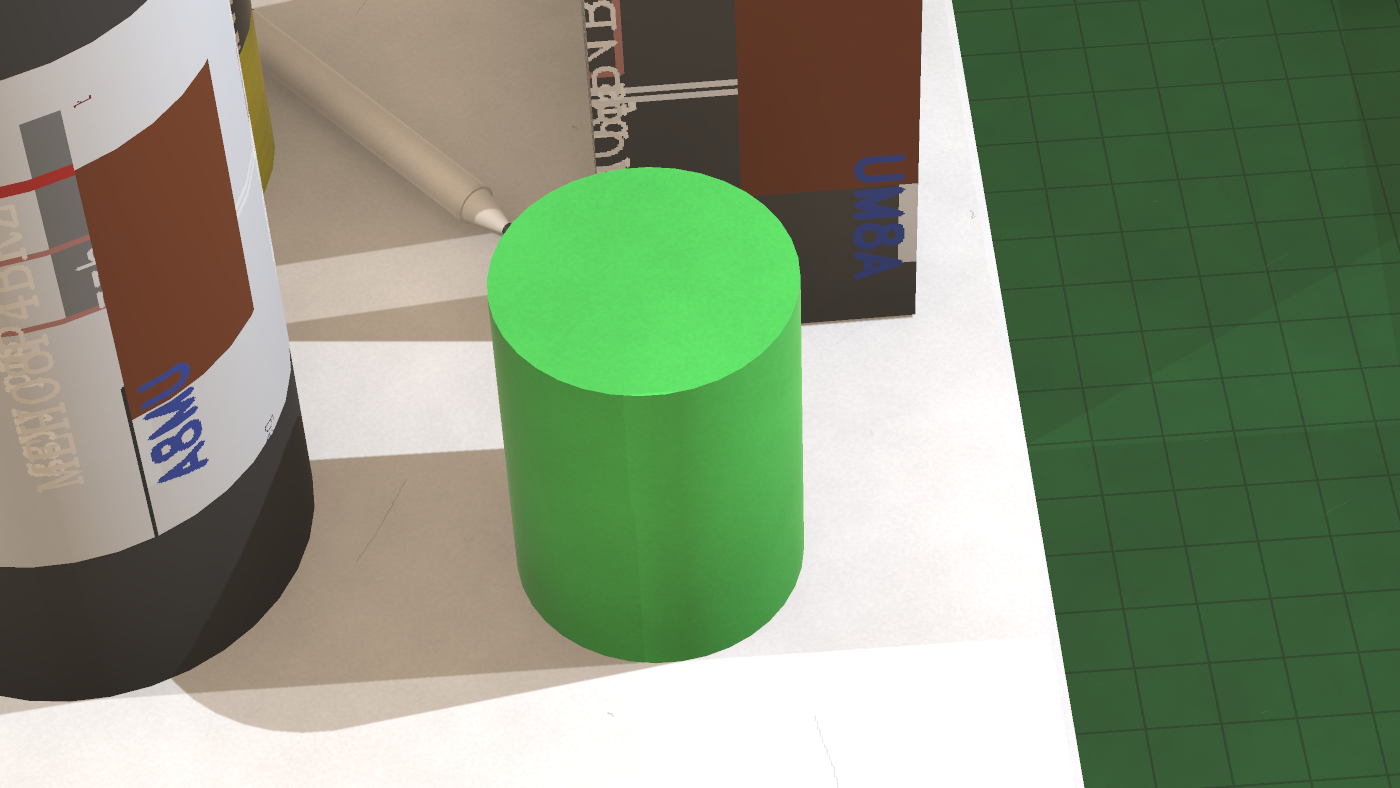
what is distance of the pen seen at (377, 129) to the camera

Roughly 29 inches.

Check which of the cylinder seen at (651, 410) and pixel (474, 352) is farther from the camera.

Pixel (474, 352).

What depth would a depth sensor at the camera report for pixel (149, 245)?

Roughly 23 inches.

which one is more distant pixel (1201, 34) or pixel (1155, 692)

Pixel (1201, 34).

